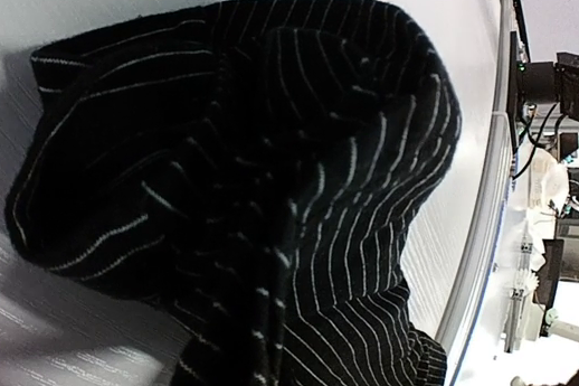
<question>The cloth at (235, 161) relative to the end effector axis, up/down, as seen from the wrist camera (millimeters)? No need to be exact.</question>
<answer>Target offset 57 millimeters up.</answer>
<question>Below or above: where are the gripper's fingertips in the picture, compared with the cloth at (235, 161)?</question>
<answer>In the picture, the gripper's fingertips are below the cloth at (235, 161).</answer>
